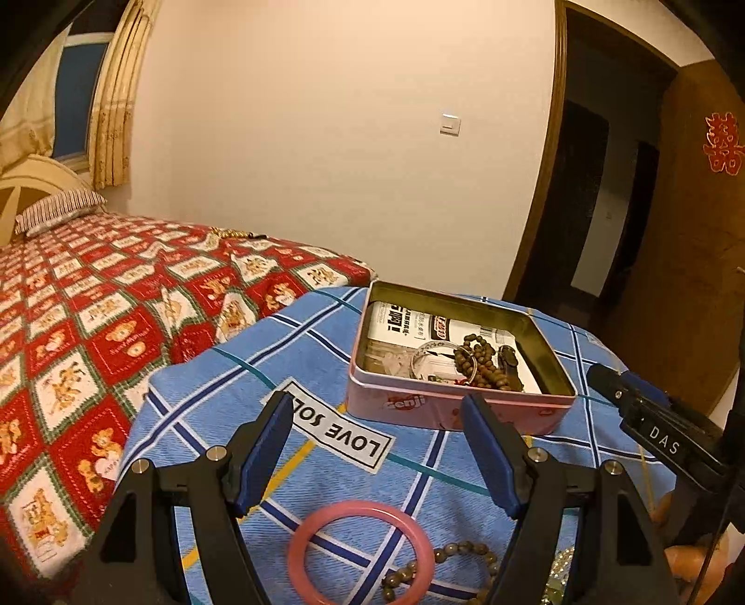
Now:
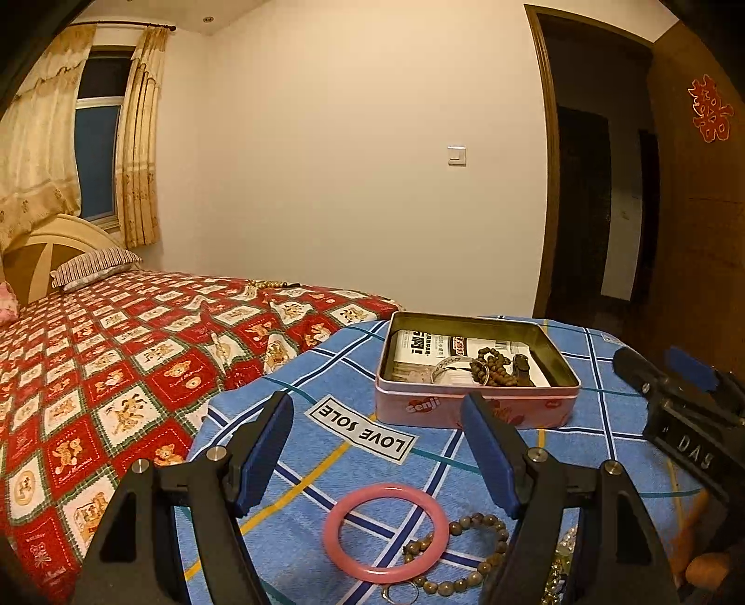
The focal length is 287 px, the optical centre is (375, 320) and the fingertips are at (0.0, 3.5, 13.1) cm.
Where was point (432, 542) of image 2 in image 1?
[414, 572]
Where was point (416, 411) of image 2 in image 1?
[396, 408]
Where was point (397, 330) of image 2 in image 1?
[373, 301]
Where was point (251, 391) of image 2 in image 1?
[199, 367]
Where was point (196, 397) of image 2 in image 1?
[138, 368]
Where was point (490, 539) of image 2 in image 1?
[479, 568]
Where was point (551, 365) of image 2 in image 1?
[539, 362]
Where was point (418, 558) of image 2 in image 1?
[399, 591]
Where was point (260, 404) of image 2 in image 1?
[209, 387]
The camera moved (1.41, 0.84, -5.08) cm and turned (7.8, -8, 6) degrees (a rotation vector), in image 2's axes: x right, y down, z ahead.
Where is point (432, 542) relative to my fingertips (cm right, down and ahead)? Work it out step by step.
In image 1: (414, 572)
Lens distortion: too large to triangulate
Estimated depth ~ 12.9 cm
Right of the camera ~ 3.3 cm
Down from the camera ~ 13.0 cm
From the fingertips = (right, down, depth) - fingertips = (3.3, 13.0, 12.9) - (0.0, 3.5, 13.1) = (3.3, 9.5, -0.2) cm
Between the fingers? no
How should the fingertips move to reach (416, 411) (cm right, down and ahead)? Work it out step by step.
In image 1: (396, 408)
Lens distortion: small
Without the rotation = (396, 408) rotated by (-7.8, 8, -6) degrees = (451, 450)
Parallax in y = 450 - 411 = 39 px
Pixels from centre = 450 - 320 = 130 px
Depth = (focal length * move down - pixels from centre * move ahead) / parallax = (287 * 0.84 - 130 * (-5.08)) / 39 = (241.08 - (-660.4)) / 39 = 901.48 / 39 = 23.1 cm
Right of the camera ~ 3.5 cm
Down from the camera ~ 7.6 cm
From the fingertips = (right, down, depth) - fingertips = (3.5, 7.6, 23.1) - (0.0, 3.5, 13.1) = (3.5, 4.1, 10.0) cm
Between the fingers? no
